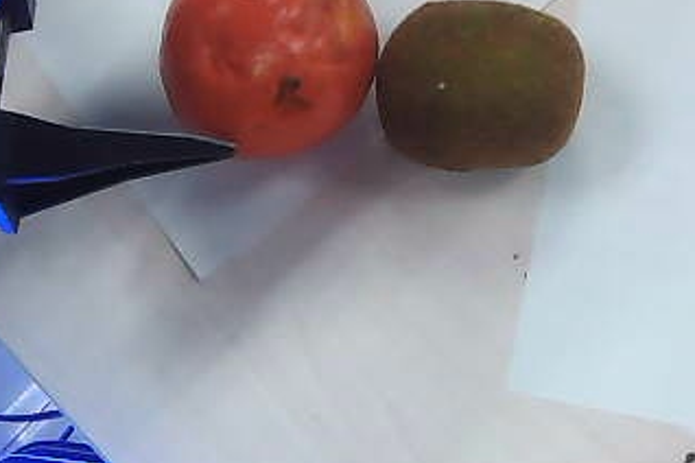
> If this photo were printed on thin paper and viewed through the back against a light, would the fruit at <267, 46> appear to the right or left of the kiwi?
right
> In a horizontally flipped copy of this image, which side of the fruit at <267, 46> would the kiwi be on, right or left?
left
